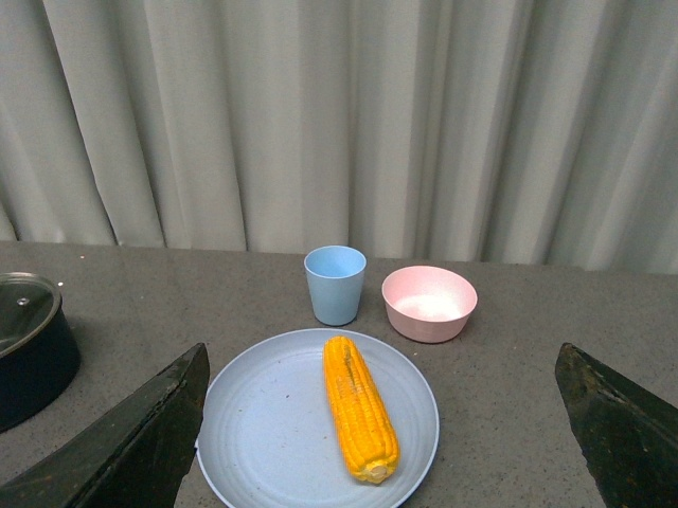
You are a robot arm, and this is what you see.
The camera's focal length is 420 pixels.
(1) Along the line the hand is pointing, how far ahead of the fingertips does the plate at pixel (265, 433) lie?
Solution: 19.1 centimetres
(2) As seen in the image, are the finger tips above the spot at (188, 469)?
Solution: yes
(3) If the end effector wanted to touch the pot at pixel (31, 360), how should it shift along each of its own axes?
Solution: 30.9 centimetres to the left; 22.0 centimetres down; 22.6 centimetres forward
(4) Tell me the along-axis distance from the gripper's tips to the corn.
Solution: 18.1 centimetres
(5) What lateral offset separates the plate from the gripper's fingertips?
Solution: 8.0 centimetres to the left
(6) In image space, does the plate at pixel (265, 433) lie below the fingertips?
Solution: yes
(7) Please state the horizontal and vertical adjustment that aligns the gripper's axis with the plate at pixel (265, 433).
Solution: 8.0 centimetres to the left; 28.0 centimetres down
